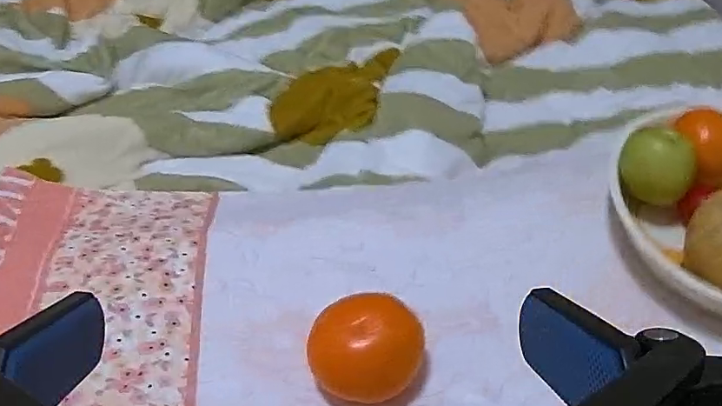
Query: How broad is the orange at x=365, y=346? Reply in plain English.
Result: The orange at x=365, y=346: about 58 millimeters.
Query: If I drew a straight line from the orange at x=365, y=346 to the white plate at x=659, y=220, how long would it be? Reply in plain English.
Result: About 221 millimeters, straight-line.
Query: How do the white plate at x=659, y=220 and the orange at x=365, y=346 compare, which is closer to the camera? Reply in plain English.
Result: The orange sits closer.
